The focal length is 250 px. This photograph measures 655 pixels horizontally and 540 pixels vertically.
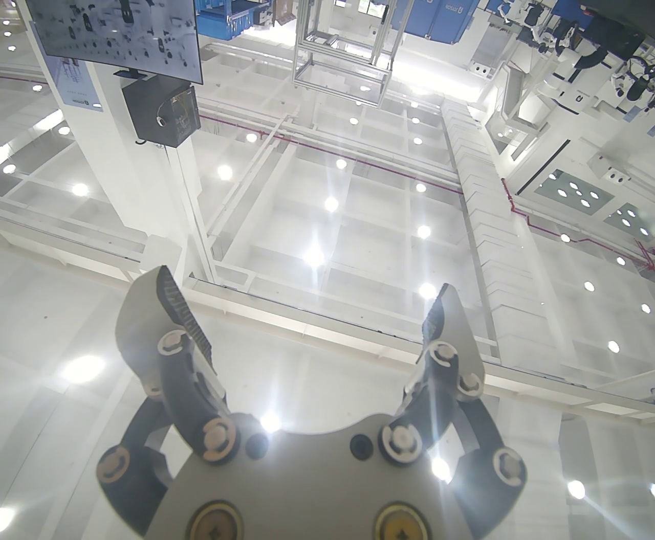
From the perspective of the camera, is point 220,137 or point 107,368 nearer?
point 107,368

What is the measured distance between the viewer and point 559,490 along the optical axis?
219.8cm

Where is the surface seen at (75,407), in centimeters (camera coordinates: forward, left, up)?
(234.7, 250.5, -140.9)

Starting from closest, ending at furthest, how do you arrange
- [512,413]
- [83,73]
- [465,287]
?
1. [83,73]
2. [512,413]
3. [465,287]

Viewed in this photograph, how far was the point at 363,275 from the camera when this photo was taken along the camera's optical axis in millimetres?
3481

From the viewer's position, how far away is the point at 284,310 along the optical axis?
263.3 centimetres

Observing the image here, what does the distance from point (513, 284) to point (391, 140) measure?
4.086 metres

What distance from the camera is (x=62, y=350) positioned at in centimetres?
253.8

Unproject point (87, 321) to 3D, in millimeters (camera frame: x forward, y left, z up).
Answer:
(2761, 2703, -583)

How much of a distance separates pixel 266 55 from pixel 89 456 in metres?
8.039

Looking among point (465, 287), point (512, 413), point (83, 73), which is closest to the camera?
point (83, 73)

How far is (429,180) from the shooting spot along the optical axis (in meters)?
4.839

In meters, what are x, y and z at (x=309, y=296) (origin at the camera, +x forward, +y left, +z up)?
(3.021, 0.075, -0.301)

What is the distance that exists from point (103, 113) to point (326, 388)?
3.067 m

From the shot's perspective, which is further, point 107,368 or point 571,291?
point 571,291

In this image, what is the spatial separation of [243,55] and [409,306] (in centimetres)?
711.0

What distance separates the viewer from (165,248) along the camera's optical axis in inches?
80.25

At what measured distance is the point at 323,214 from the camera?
4.021 m

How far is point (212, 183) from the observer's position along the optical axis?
3875 millimetres

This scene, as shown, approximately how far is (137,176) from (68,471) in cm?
279.2

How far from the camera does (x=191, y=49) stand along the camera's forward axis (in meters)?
1.013

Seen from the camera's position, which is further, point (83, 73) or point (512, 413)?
point (512, 413)

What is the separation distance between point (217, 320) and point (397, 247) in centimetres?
286.6
